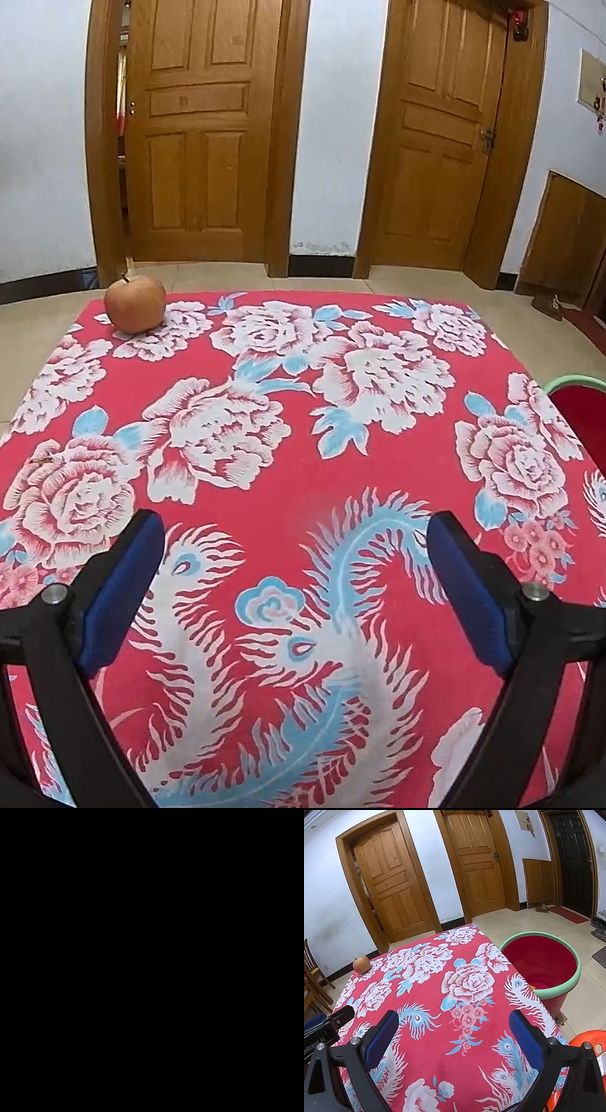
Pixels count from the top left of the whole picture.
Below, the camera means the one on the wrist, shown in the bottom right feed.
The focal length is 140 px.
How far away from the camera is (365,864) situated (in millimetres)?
1439

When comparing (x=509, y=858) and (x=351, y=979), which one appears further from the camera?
(x=509, y=858)

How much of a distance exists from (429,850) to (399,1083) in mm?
2019

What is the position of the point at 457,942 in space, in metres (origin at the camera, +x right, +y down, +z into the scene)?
(0.008, -0.060, 0.454)

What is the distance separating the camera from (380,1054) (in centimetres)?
6.8

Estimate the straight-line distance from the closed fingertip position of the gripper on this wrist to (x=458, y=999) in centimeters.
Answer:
14.0

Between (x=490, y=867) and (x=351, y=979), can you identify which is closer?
(x=351, y=979)

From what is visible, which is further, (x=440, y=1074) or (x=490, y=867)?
(x=490, y=867)

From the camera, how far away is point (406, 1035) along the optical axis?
21.9cm

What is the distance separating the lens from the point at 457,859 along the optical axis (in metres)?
1.689

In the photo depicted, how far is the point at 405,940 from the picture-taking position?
2146mm

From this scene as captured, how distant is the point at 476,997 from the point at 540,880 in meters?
2.601

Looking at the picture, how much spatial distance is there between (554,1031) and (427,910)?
6.833ft

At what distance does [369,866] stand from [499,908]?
7.264ft

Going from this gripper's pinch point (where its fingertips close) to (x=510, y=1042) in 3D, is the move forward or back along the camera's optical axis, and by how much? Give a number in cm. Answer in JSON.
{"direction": "forward", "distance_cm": 4.5}

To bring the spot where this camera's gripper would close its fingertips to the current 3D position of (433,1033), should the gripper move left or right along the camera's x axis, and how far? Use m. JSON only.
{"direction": "left", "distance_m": 0.036}

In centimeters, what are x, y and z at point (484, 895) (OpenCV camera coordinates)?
(47.7, -107.4, 210.2)

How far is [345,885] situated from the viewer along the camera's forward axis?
1.263m

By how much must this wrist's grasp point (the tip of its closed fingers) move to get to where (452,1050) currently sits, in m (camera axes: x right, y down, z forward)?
(-0.003, 0.087, 0.056)

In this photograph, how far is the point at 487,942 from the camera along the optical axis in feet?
1.349

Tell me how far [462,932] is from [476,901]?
6.071 ft

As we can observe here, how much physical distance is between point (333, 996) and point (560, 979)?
2.399m

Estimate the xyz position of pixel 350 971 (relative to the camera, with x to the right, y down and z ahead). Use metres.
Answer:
(-1.675, 0.146, 1.855)

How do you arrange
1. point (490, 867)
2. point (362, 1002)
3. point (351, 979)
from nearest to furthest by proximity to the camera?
point (362, 1002) → point (351, 979) → point (490, 867)

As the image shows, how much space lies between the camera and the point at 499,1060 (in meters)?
0.152

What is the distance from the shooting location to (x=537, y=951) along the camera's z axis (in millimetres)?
421

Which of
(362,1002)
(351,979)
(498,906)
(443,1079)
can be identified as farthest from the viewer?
(498,906)
